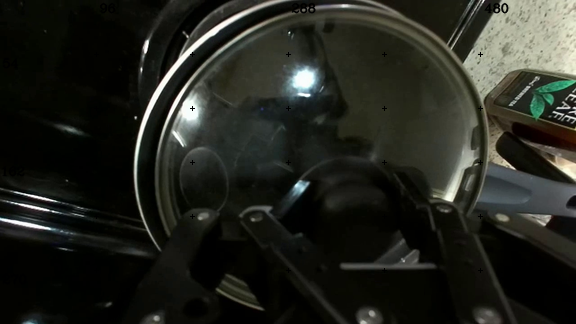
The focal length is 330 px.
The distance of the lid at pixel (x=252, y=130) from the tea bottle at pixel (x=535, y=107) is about 0.31 meters.
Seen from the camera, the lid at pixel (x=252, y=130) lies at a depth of 0.18 meters.
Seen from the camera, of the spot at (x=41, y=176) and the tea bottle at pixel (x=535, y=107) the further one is the tea bottle at pixel (x=535, y=107).
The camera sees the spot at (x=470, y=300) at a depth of 0.07 meters.
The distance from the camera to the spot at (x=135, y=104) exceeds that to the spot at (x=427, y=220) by 0.12 meters.
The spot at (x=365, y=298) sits 0.07 meters from the camera.
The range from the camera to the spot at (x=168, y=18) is 0.22 meters.
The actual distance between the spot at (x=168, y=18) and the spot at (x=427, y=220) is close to 0.20 meters.
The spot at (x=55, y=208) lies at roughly 0.26 meters from the camera.
